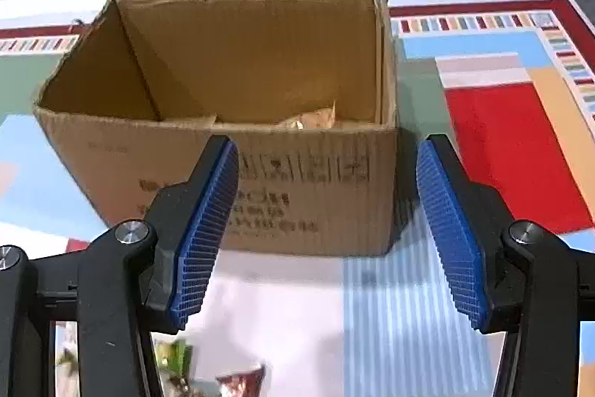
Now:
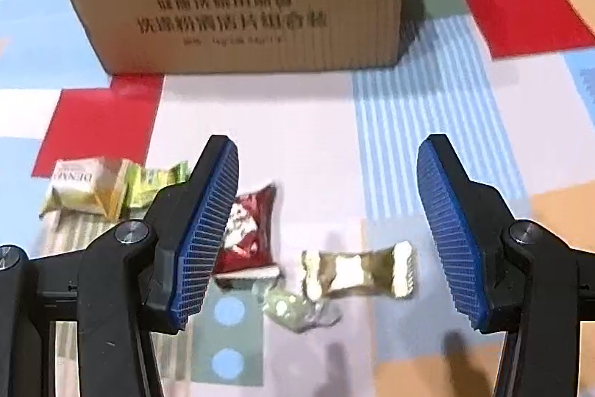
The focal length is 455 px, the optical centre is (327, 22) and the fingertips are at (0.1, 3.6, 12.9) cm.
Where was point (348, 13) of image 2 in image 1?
[339, 223]
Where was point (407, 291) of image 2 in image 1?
out of view
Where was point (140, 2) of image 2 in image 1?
[139, 193]
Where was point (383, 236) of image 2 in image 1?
out of view
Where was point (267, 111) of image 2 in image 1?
[260, 293]
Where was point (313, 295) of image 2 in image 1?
out of view
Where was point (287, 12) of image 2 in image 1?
[279, 220]
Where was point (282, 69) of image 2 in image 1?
[277, 251]
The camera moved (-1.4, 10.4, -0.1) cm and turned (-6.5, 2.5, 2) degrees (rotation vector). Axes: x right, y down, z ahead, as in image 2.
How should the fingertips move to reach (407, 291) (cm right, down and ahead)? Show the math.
In image 1: out of view, so can't triangulate
Estimated depth ≈ 20.4 cm
Right of the camera ≈ 4.1 cm
Down from the camera ≈ 13.9 cm
From the fingertips = (right, down, depth) - fingertips = (4.1, 13.9, 20.4) - (0.1, 3.6, 12.9) = (4.0, 10.3, 7.5) cm
Would the fingertips close on that exact spot? no
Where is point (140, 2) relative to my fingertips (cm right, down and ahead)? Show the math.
In image 1: (139, 193)
Lens distortion: too large to triangulate
Estimated depth ≈ 28.4 cm
Right of the camera ≈ -12.4 cm
Down from the camera ≈ -1.3 cm
From the fingertips = (right, down, depth) - fingertips = (-12.4, -1.3, 28.4) - (0.1, 3.6, 12.9) = (-12.5, -4.9, 15.5) cm
Would the fingertips close on that exact spot? no
